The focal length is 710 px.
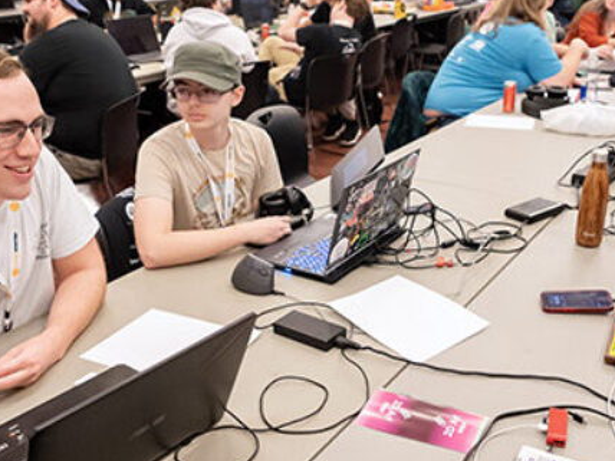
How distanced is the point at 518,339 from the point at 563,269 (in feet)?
1.31

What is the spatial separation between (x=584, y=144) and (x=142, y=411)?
7.69 feet

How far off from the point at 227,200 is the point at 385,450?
1178mm

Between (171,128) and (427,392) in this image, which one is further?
(171,128)

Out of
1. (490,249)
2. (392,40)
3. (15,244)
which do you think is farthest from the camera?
(392,40)

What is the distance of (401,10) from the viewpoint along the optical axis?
22.6 feet

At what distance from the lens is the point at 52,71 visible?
147 inches

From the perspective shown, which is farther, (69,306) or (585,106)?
(585,106)

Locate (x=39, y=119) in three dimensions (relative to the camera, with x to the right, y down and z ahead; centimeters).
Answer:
(-55, -24, 156)

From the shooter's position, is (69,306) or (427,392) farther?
(69,306)

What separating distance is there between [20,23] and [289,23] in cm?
370

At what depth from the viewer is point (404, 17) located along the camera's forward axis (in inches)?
263

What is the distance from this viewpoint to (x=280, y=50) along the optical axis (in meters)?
5.34

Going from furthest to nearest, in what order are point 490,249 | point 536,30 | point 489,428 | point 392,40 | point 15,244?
point 392,40
point 536,30
point 490,249
point 15,244
point 489,428

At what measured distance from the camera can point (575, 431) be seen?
1.26 metres

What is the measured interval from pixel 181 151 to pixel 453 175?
1013mm

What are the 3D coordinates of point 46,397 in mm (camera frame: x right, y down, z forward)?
(-488, 315, 1450)

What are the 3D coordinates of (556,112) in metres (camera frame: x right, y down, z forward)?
(1.13, -0.53, 3.06)

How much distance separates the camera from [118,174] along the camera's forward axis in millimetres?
4072

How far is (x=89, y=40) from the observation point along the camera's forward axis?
3.76m

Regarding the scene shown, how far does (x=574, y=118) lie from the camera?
2.98 m

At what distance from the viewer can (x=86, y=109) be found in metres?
3.85

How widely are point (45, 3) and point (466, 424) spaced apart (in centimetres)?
370
